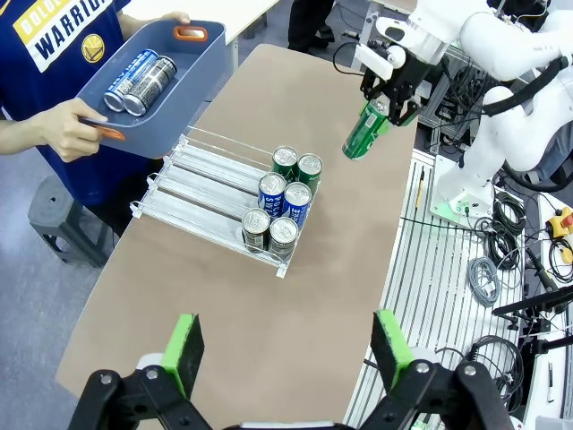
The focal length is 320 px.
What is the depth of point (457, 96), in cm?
200.1
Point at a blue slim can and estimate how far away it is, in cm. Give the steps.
Location: (271, 184)
Endpoints: (259, 193), (283, 197)
Span in the image = sqrt((283 - 259)**2 + (197 - 193)**2) = 24 px
Physical span ~ 4.6 cm
Depth = focal length * physical span / span in the image = 320 * 4.6 / 24 = 61.3 cm
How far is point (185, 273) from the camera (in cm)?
65.7
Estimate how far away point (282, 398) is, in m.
0.567
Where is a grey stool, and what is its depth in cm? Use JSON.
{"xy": [55, 212], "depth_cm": 116.0}
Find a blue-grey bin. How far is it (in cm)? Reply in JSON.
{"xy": [149, 134], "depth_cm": 44.6}
